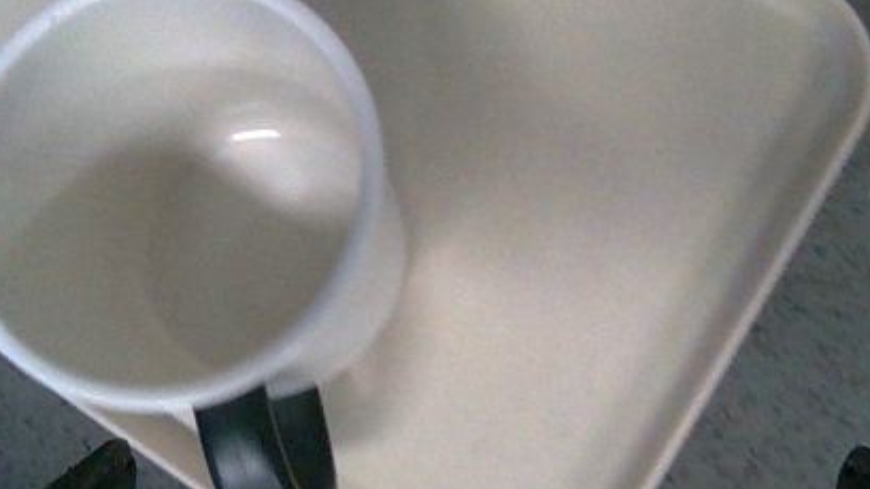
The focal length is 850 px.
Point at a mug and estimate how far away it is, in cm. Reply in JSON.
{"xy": [173, 226], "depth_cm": 25.6}
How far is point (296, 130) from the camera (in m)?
0.259
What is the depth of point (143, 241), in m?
0.252
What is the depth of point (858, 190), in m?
0.241
